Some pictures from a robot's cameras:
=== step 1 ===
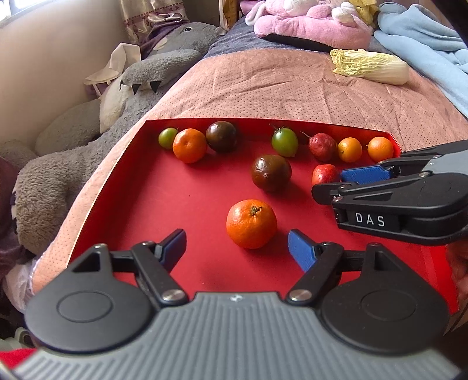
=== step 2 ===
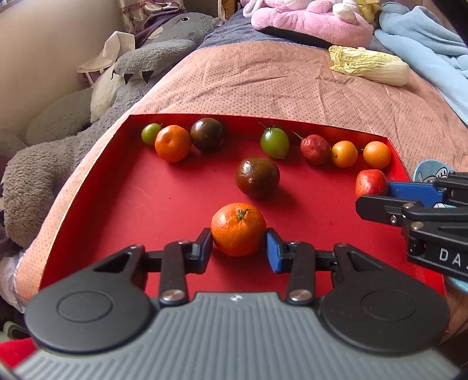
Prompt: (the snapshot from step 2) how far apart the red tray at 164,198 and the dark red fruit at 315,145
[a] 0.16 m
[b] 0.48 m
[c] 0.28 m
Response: [a]

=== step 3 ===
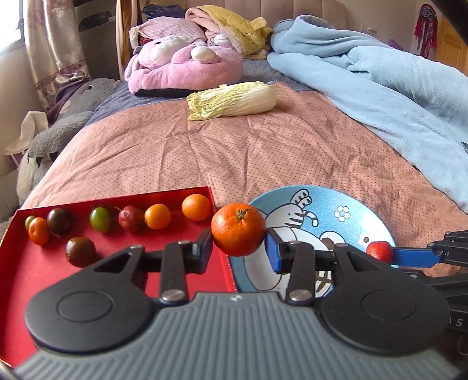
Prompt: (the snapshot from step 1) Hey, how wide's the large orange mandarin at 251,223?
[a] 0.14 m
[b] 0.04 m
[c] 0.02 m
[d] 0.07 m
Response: [b]

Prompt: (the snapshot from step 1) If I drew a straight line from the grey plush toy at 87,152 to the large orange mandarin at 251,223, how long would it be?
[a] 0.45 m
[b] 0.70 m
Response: [b]

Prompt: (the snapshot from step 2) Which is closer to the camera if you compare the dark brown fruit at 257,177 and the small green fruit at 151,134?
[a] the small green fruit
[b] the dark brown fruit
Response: [b]

